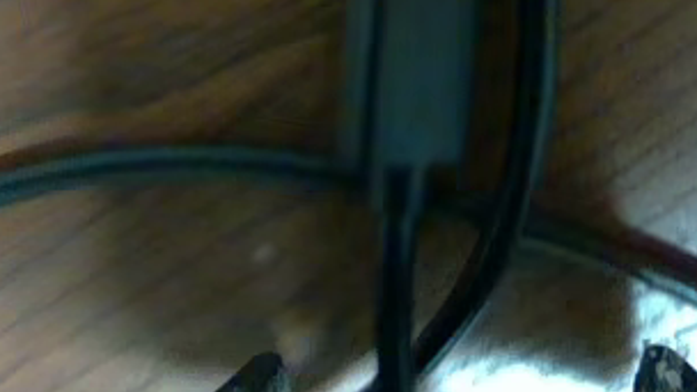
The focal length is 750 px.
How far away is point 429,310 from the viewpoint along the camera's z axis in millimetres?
102

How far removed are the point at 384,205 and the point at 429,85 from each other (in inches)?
0.63

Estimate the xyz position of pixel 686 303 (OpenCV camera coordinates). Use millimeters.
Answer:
(46, 15, 96)

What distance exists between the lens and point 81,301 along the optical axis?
0.110 m

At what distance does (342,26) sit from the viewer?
0.092 m

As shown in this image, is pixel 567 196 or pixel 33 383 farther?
pixel 33 383

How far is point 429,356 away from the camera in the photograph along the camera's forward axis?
0.335ft

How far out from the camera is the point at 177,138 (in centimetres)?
10.0

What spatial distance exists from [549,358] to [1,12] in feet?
0.278

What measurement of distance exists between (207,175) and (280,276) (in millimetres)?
17

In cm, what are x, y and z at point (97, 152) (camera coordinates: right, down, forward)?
(-3.2, -0.6, 10.2)

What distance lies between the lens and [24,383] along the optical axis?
0.380ft

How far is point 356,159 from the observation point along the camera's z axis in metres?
0.089

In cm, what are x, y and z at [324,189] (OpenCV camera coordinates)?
(-0.3, -0.1, 9.9)

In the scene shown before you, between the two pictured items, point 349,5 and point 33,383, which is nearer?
point 349,5

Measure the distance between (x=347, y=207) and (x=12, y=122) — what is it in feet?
0.148

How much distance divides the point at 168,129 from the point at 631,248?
0.205 feet

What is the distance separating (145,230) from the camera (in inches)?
4.13

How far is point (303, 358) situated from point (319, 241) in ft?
0.058

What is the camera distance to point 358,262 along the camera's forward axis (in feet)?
0.333
